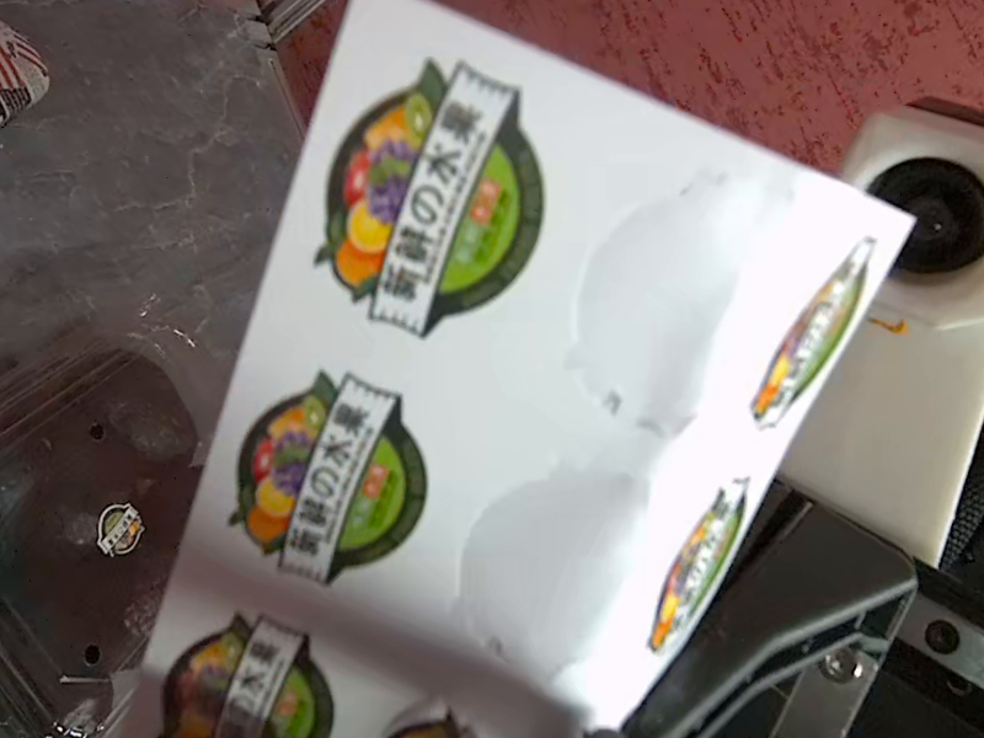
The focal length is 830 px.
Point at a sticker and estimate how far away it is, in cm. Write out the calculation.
Location: (438, 170)
Edges: (339, 281), (519, 130)
Apparent span = sqrt((519 - 339)^2 + (281 - 130)^2) = 235 px
True span ≈ 2.2 cm
Depth = focal length * true span / apparent span = 830 * 2.2 / 235 = 7.8 cm
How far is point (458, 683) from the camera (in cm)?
8.8
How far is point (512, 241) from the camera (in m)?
0.077
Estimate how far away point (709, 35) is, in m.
0.686
